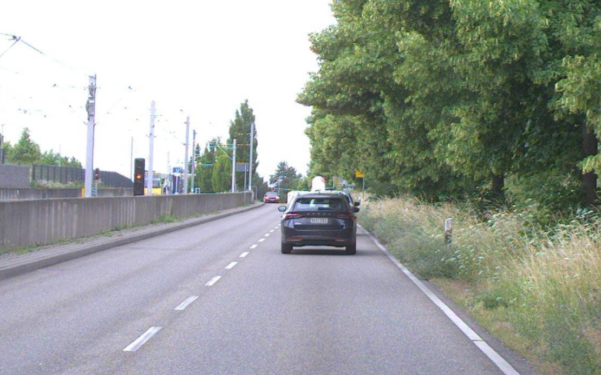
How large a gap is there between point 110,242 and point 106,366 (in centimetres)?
2873

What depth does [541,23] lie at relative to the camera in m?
26.0

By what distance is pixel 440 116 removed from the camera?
138ft

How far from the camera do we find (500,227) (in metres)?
37.1

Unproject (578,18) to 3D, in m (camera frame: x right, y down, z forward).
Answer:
(4.08, -2.47, 27.23)

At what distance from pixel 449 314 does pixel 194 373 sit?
7.88 m

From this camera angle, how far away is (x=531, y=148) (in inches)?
1183

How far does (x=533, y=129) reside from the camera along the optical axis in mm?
30555

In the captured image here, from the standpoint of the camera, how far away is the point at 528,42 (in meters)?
26.2

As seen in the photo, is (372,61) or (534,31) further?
(372,61)

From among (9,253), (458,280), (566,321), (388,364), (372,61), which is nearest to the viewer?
(388,364)

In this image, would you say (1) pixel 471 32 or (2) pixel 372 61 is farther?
(2) pixel 372 61

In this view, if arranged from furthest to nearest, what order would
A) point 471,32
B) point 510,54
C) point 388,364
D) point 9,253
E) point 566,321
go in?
1. point 9,253
2. point 471,32
3. point 510,54
4. point 566,321
5. point 388,364

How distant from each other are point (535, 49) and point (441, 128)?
17.4m

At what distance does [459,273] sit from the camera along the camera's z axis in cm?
3097

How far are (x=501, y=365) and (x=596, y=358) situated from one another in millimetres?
1990

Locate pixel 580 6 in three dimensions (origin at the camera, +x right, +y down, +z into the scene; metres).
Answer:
(4.15, -2.68, 27.50)

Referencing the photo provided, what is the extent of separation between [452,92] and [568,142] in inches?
469

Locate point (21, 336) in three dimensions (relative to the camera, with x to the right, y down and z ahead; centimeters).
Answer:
(-286, 153, 1905)

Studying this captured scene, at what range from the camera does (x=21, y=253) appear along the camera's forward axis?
3592 centimetres

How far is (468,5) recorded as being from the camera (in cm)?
2628

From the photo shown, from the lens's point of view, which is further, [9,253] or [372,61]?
[372,61]

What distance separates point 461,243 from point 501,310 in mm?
9883
